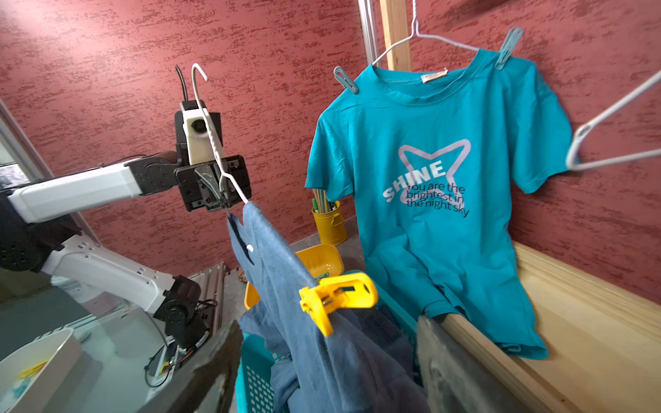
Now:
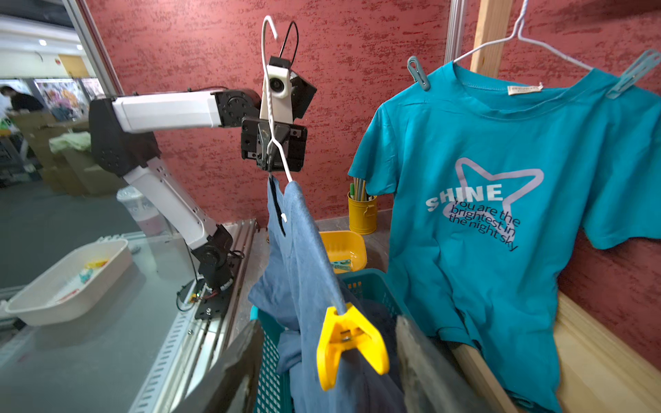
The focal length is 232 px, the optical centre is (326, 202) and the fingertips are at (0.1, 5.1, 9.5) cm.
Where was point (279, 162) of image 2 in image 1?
[234, 194]
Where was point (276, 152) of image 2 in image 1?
[228, 187]
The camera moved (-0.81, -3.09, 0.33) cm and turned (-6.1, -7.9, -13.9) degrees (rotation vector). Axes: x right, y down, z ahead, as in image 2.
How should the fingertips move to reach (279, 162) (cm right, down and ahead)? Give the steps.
Same point in image 1: (234, 194)
Lens distortion: small, but non-square pixels can throw off triangulation
Depth by eye ≈ 33.1 cm
Right of the camera ≈ -6.7 cm
Down from the camera ≈ -5.2 cm
From the fingertips = (right, down, depth) - fingertips = (-6.7, -5.2, 33.1) - (0.1, 5.1, 9.5) = (-6.8, -10.3, 23.6) cm
Would the fingertips close on that exact spot? no
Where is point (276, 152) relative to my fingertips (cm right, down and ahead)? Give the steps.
Same point in image 1: (228, 187)
Lens distortion: small, but non-square pixels can throw off triangulation
Depth by eye ≈ 31.9 cm
Right of the camera ≈ -6.9 cm
Down from the camera ≈ -6.3 cm
From the fingertips = (right, down, depth) - fingertips = (-6.9, -6.3, 31.9) - (0.1, 5.1, 9.5) = (-7.0, -11.4, 22.4) cm
Would the fingertips close on that exact spot? no
